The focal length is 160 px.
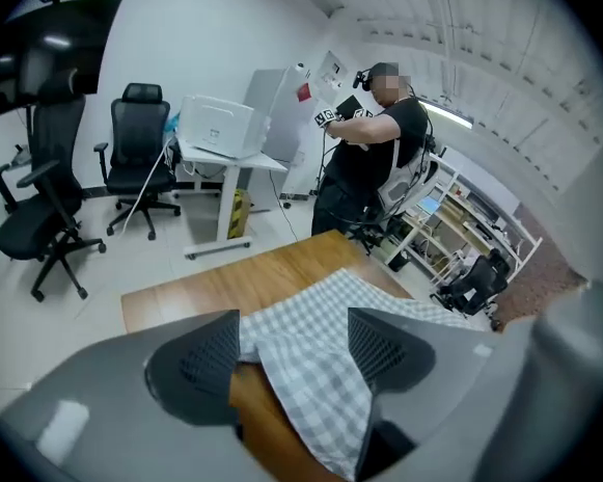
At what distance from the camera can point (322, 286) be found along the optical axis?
30.4 cm

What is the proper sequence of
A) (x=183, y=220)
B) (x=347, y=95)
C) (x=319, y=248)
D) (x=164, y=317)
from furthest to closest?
(x=347, y=95) > (x=183, y=220) > (x=319, y=248) > (x=164, y=317)

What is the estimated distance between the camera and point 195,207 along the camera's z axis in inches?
49.86

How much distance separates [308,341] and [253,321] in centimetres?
8.3

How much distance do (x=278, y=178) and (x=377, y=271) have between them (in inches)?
55.22

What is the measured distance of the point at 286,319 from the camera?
22.5 centimetres

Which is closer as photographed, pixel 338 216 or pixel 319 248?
pixel 319 248

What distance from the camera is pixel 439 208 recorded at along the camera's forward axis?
6.766 feet

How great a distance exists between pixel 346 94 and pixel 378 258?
2.342 m

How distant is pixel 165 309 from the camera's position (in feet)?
0.552

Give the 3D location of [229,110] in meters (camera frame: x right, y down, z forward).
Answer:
(-0.284, -0.523, 0.486)

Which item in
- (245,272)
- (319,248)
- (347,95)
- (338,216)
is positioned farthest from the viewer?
(347,95)

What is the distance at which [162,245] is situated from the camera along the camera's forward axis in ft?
2.779

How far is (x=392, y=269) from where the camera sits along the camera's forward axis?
198.0 cm

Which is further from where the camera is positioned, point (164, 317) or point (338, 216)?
point (338, 216)

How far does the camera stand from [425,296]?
1802 mm

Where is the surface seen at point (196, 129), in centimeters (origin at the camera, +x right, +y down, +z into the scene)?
(-44.9, -48.1, 51.1)

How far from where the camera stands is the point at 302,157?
1.933m

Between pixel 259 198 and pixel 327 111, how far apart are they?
110.7cm

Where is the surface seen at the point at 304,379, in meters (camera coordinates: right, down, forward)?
(0.006, 0.174, 0.163)

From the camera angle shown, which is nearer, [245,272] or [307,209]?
[245,272]

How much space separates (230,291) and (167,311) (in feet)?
0.323

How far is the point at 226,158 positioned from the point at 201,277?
0.607m
